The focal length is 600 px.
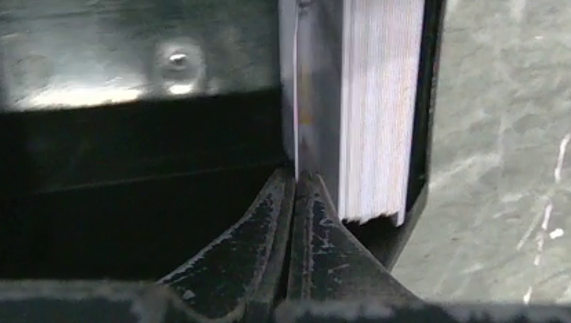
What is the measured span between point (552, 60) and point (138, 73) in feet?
0.570

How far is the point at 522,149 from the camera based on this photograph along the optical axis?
275mm

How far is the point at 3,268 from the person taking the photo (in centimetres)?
21.5

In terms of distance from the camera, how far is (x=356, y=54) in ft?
0.562

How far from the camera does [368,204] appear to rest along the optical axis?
202 millimetres

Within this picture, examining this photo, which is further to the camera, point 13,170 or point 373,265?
point 13,170

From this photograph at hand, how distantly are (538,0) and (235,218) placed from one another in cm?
15.1

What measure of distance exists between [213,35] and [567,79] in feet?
0.522

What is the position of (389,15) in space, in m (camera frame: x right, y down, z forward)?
(0.030, -0.042, 0.166)

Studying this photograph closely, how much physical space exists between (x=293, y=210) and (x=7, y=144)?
0.150m

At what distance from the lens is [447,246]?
0.299 meters

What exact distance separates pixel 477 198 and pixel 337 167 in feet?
0.394

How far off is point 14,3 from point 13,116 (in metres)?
0.042

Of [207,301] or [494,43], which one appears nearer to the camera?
[207,301]

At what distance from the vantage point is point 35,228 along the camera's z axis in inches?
8.95

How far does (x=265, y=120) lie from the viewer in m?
0.240

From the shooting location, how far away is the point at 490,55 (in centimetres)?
24.4

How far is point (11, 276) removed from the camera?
0.213 metres

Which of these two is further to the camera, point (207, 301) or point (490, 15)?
point (490, 15)

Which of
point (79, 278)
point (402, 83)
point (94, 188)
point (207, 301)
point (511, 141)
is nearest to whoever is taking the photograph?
point (207, 301)

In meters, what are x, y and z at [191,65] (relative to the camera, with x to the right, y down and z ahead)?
(-0.035, -0.036, 0.221)

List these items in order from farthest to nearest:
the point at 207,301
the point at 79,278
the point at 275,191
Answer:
the point at 79,278 → the point at 275,191 → the point at 207,301

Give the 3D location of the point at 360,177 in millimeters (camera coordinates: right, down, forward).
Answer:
(25, 5, 195)
